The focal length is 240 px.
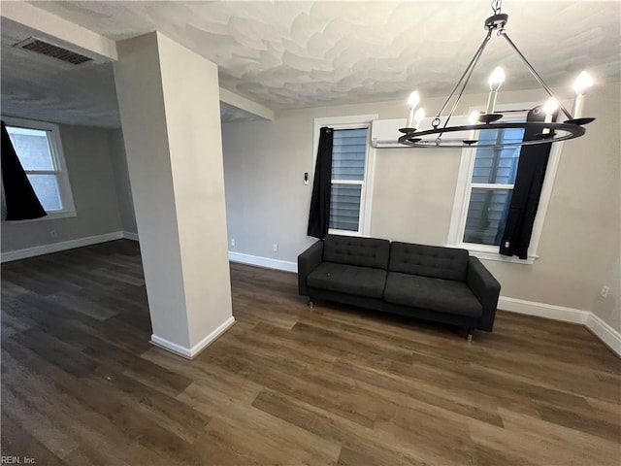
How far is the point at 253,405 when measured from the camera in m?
1.71

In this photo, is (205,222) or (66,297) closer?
(205,222)

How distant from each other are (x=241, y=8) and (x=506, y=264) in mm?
3490

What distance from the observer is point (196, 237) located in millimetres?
2018

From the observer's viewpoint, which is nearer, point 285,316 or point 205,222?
point 205,222

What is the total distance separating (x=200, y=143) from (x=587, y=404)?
3.49m

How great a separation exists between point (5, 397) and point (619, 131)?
5.48 meters

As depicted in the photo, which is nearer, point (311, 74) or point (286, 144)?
point (311, 74)

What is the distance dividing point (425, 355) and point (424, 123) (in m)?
2.45

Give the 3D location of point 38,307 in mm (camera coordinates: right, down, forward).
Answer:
(-3188, 869, 2832)

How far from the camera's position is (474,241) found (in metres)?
2.97

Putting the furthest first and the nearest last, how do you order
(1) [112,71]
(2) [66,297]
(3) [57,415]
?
(2) [66,297], (1) [112,71], (3) [57,415]

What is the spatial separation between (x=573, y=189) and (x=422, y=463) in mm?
2936

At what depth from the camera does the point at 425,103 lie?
9.25 ft

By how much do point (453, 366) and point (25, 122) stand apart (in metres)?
7.04

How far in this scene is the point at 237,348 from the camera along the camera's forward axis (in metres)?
2.25

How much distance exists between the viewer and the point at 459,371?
2016mm

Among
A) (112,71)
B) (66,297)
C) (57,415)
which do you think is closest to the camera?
(57,415)

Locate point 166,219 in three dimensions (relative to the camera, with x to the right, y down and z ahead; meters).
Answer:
(-1.11, -0.10, 1.86)

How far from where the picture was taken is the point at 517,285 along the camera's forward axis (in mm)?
2848

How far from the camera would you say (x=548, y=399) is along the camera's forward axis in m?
1.78

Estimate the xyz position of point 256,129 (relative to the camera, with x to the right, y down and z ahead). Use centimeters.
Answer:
(-83, -159, 371)

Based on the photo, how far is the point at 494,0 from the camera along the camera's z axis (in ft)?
4.03
